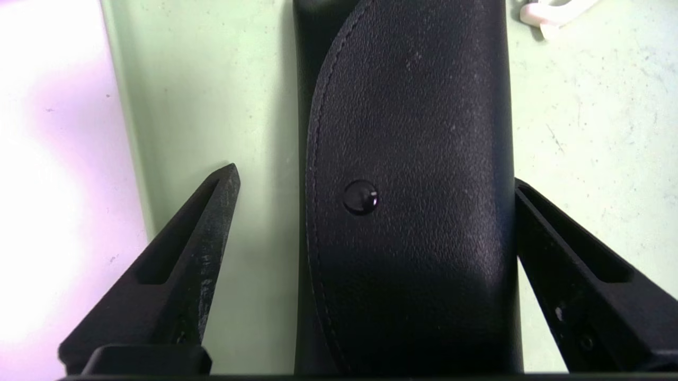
Q: Would you say point (499,85) lies more than 7.5 in from where the camera is? Answer yes or no.
A: no
Q: Depth-wise, point (181,125) or point (314,183): which comes first?
A: point (314,183)
Q: Under 2 in from the camera, point (267,88)? Answer yes or no.
A: no
Q: How far would I have to move to get from point (181,125) to point (499,85) in a straight line? Use inches. No need to be exact.
A: about 4 in
